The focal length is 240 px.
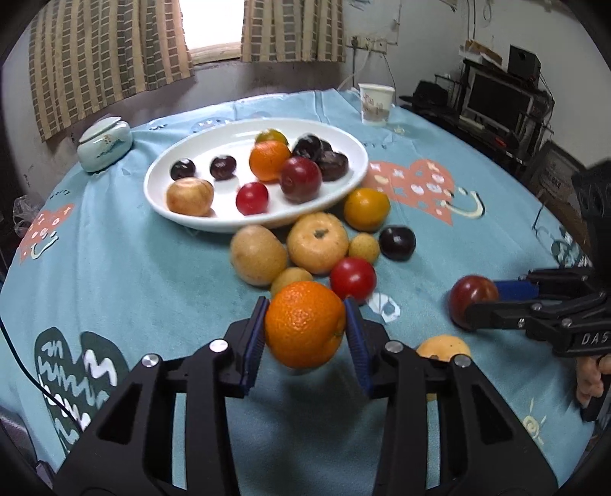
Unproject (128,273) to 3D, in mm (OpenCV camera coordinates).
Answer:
(-155, 28, 162)

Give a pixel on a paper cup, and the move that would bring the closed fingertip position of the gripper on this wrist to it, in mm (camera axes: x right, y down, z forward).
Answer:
[375, 103], offset (134, -298, 248)

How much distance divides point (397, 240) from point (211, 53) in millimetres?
1092

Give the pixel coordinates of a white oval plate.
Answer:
[214,225]

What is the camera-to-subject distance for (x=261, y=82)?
0.893 m

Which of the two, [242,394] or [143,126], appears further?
[143,126]

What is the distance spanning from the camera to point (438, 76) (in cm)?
97.3

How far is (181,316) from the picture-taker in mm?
141

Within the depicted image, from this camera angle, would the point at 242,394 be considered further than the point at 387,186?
No

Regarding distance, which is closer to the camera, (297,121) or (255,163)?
(255,163)

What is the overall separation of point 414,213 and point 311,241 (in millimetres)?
130

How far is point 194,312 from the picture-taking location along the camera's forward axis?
0.476 feet

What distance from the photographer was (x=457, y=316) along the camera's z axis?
0.130m

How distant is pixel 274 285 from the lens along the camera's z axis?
0.483 ft

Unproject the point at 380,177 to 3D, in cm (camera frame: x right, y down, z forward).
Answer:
(9.3, -8.0, 27.3)

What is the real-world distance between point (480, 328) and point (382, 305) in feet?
0.240

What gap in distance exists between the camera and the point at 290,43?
2.239 ft

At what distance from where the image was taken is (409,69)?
0.995 meters

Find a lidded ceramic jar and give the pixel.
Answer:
(105,144)

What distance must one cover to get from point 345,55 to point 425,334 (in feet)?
3.767
